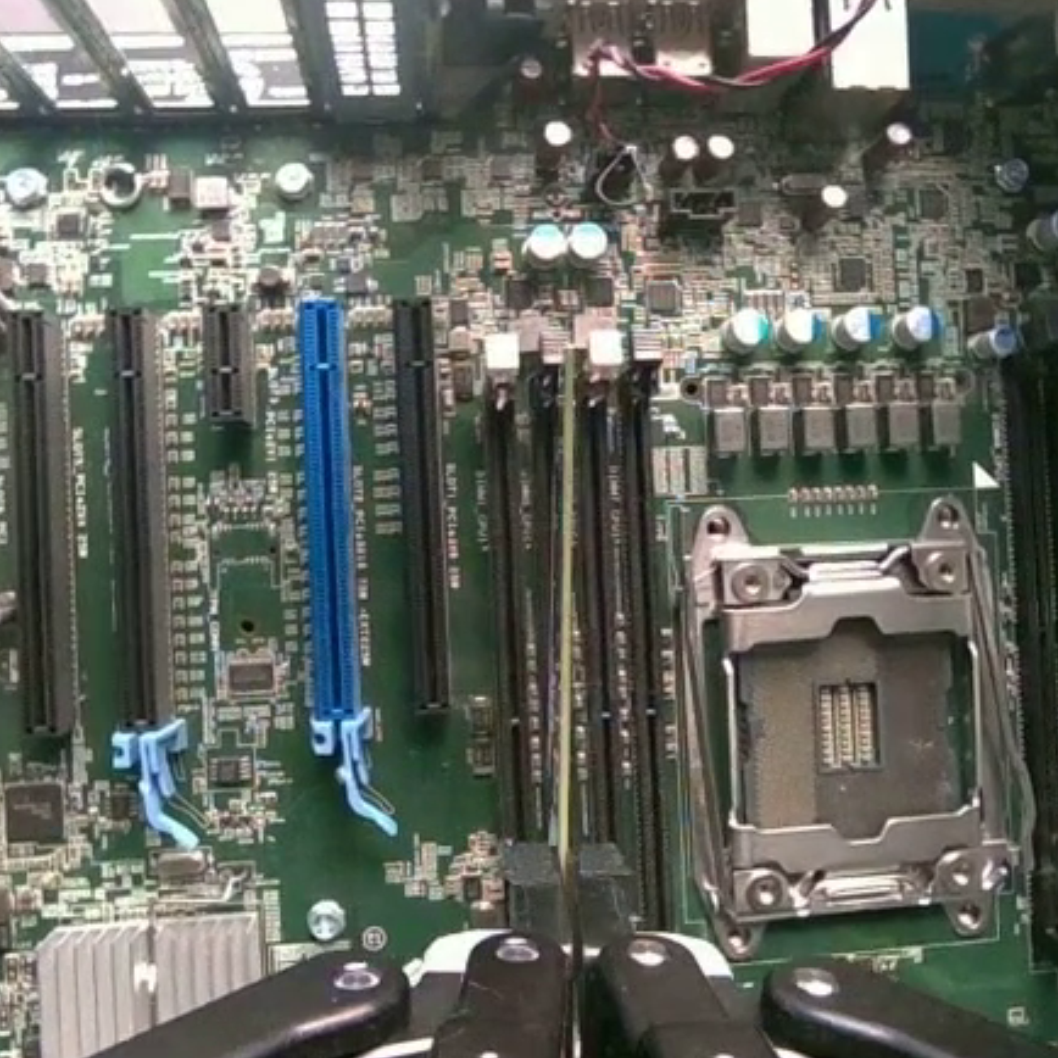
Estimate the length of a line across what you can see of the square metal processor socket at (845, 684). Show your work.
Physical span ≈ 8.4 cm
Endpoints: (837, 542), (858, 907)
Span in pixels = sqrt((858 - 837)^2 + (907 - 542)^2) = 366 px
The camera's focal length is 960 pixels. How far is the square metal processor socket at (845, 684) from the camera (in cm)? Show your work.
Depth = focal length * physical span / span in pixels = 960 * 8.4 / 366 = 22.0 cm
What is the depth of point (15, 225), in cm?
21.2
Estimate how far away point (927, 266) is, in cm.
23.0
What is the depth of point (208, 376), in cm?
20.6
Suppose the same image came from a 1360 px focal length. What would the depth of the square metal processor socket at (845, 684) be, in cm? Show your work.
Depth = focal length * physical span / span in pixels = 1360 * 8.4 / 366 = 31.2 cm
